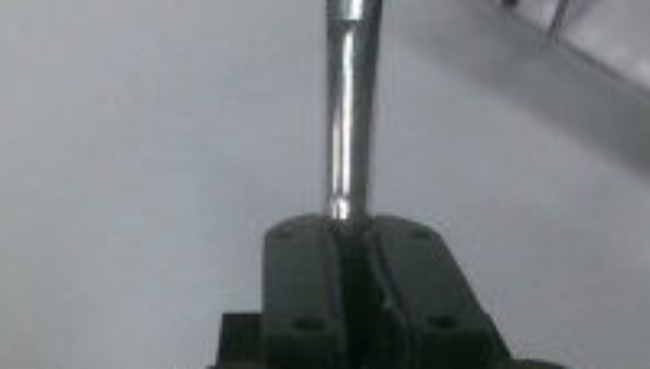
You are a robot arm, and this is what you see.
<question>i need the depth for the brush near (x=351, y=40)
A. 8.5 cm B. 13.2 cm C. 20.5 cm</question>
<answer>A</answer>
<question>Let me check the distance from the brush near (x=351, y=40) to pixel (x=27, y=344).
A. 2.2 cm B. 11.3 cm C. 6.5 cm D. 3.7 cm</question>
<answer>B</answer>
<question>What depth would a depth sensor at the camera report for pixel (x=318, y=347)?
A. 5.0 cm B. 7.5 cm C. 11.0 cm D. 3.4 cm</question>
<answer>B</answer>
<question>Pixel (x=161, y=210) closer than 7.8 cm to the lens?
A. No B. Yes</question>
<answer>A</answer>
